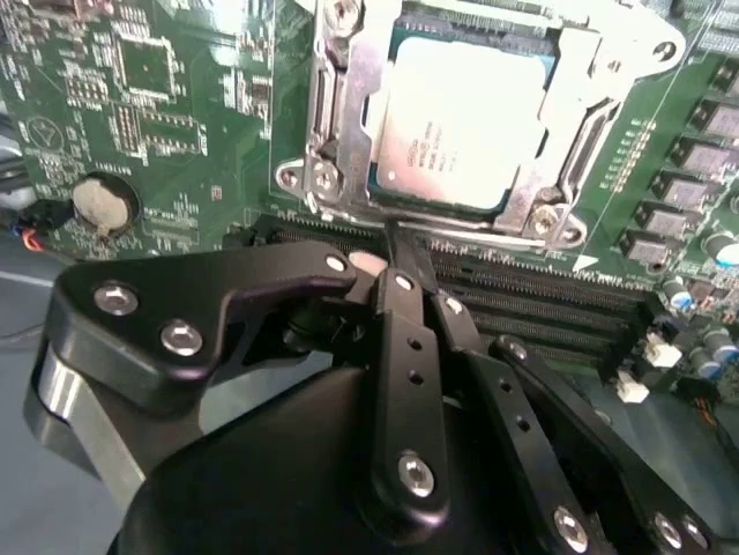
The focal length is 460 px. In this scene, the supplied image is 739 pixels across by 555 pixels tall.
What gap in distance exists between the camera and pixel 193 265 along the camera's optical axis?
0.282ft

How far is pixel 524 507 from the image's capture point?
0.067m

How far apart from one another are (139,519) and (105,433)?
0.75 inches

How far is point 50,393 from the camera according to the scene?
0.234ft

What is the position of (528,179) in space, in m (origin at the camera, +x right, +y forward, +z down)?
(0.048, 0.135, -0.028)

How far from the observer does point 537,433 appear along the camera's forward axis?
0.274 feet

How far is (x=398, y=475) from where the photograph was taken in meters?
0.061

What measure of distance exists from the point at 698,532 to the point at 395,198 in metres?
0.108

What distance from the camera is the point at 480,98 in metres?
0.122

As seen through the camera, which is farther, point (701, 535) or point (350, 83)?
point (350, 83)

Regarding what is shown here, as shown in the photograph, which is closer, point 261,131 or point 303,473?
point 303,473

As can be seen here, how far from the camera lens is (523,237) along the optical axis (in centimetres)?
15.1

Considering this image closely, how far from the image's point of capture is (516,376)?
0.110 meters

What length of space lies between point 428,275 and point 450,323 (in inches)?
0.90

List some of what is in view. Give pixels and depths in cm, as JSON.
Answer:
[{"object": "cpu", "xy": [456, 128], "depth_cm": 12.7}, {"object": "round coin battery", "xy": [102, 202], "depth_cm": 16.0}]

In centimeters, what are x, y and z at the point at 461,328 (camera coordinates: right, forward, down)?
(2.4, 11.6, 1.4)

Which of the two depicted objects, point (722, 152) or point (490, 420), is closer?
point (490, 420)

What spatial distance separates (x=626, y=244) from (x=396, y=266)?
79 mm
